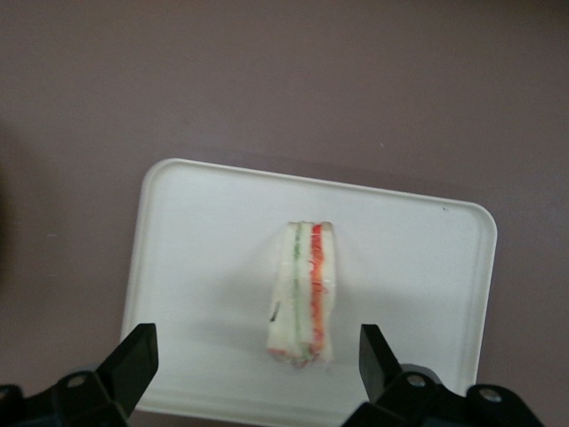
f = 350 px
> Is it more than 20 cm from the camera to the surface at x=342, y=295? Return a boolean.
true
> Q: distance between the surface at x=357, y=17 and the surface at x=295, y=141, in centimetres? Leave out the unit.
15.5
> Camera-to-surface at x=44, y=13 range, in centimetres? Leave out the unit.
36.8
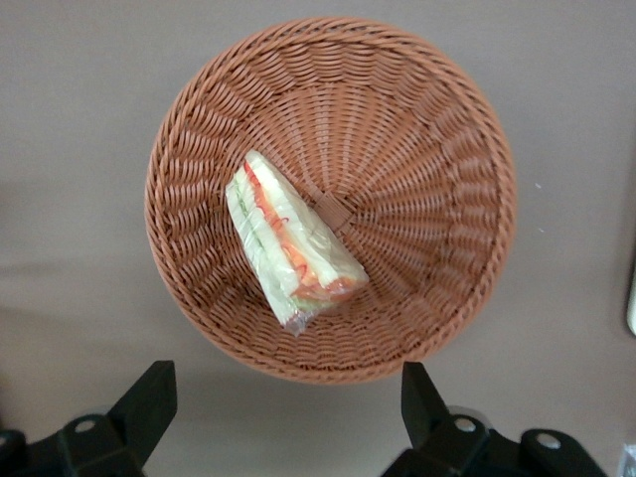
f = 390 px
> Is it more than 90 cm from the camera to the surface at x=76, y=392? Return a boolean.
false
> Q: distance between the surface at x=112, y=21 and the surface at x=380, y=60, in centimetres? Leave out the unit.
22.3
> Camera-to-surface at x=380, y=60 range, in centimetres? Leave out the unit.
28.8
